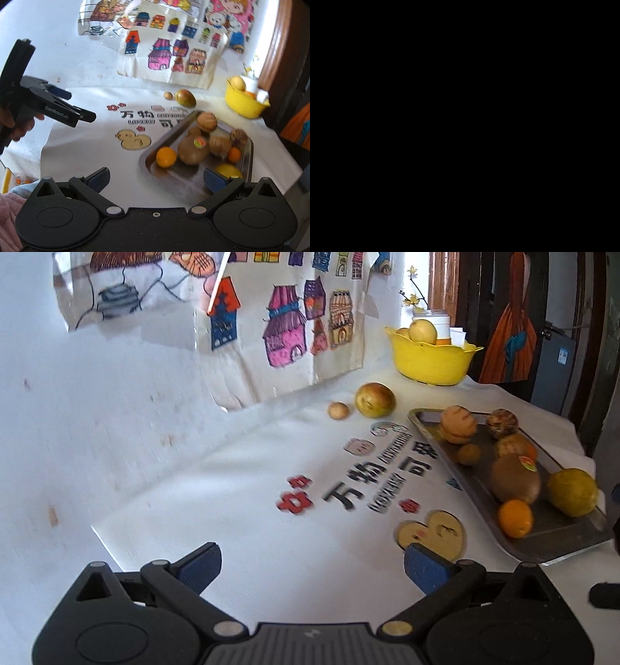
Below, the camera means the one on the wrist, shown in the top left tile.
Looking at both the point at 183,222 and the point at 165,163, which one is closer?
the point at 183,222

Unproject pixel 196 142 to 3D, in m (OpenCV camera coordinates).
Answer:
(0.068, 0.015, 0.242)

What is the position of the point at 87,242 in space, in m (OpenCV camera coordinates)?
(-0.023, 0.037, 0.035)

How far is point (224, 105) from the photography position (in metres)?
0.540

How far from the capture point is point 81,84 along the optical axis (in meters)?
0.416

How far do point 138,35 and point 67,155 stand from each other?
0.379 m

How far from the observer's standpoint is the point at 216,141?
27.8 cm

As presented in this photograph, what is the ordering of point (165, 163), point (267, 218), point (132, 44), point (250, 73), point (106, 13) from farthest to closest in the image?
point (250, 73), point (132, 44), point (106, 13), point (165, 163), point (267, 218)

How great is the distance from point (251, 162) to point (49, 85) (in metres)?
0.458

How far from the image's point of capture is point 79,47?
0.336 m

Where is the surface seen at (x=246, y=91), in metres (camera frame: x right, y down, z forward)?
(0.339, -0.160, 0.451)

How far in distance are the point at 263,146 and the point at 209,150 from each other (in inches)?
11.09

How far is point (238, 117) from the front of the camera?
485mm

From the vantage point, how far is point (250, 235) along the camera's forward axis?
34mm

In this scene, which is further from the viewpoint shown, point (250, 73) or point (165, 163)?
point (250, 73)

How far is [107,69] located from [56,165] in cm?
33.8

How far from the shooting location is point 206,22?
0.372 metres

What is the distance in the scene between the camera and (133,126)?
1.050ft

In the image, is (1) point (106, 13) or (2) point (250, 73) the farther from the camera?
(2) point (250, 73)

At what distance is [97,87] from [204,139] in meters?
0.374

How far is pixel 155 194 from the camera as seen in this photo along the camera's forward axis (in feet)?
0.675

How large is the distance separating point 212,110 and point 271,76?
349 millimetres

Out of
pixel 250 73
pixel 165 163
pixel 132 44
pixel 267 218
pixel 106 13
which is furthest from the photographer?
pixel 250 73
